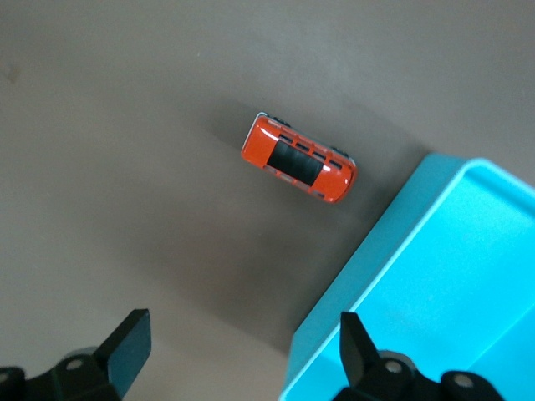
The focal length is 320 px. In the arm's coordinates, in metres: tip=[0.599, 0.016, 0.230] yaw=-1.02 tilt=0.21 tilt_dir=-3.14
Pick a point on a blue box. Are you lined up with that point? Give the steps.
Blue box: pixel (437, 283)
Spot straight below the gripper: (279, 196)
Gap right in the image ≈ 0.194 m
Gap up in the image ≈ -0.108 m
Image right, in the arm's axes = (cos(yaw), sin(yaw)) = (cos(-1.02), sin(-1.02)) = (0.523, -0.852)
Image up, in the arm's axes = (-sin(yaw), cos(yaw)) = (0.852, 0.523)
Move = gap right × image right + gap up × image up = 0.194 × (0.523, -0.852) + (-0.108) × (0.852, 0.523) = (0.009, -0.222) m
Goal = tip + move = (0.599, 0.016) + (0.009, -0.222) = (0.608, -0.206) m
Distance to move = √(0.009² + (-0.222)²) = 0.222 m
Lined up (within 0.02 m)? 0.222 ≥ 0.02, so no
